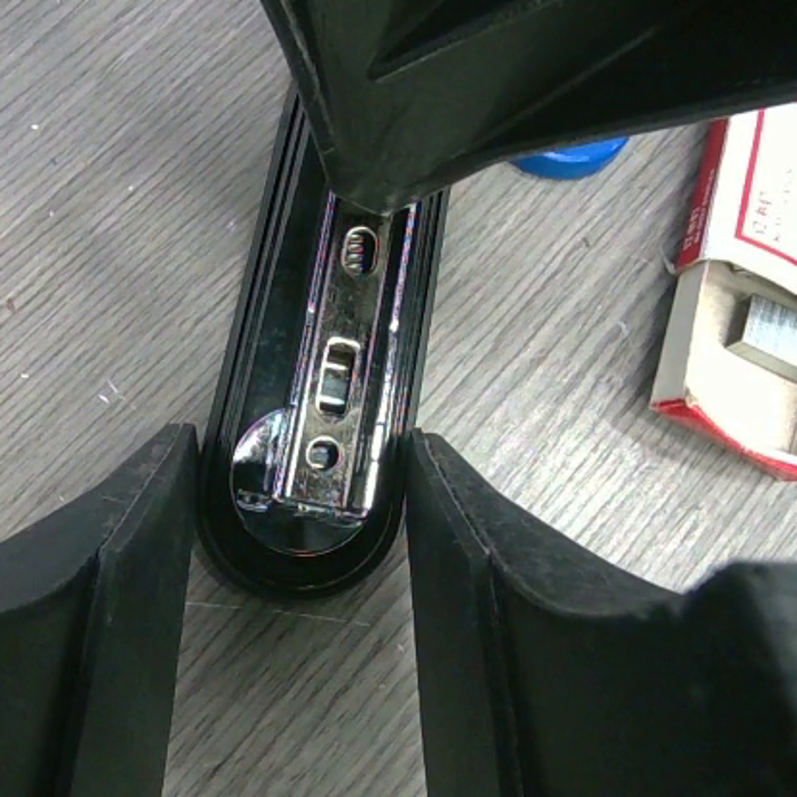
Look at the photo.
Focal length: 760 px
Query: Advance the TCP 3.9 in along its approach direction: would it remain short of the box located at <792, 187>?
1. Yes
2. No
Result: 2
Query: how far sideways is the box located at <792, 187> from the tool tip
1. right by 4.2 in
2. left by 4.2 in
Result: 1
